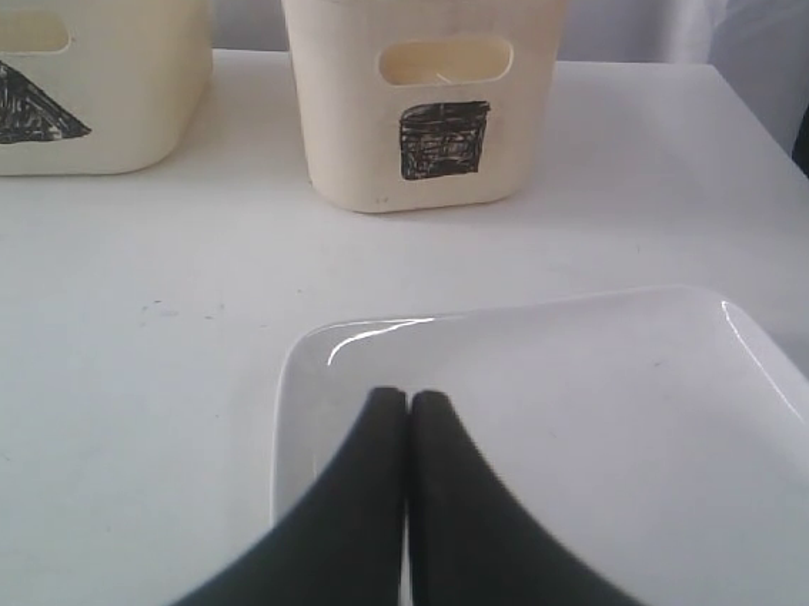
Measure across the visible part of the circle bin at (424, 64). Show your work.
Physical size ≈ 15.2 cm
Edges: (296, 74), (551, 74)
Apparent size = 551 − 296 = 255 px
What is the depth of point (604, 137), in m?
0.58
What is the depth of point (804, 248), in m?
0.45
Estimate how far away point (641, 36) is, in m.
0.78
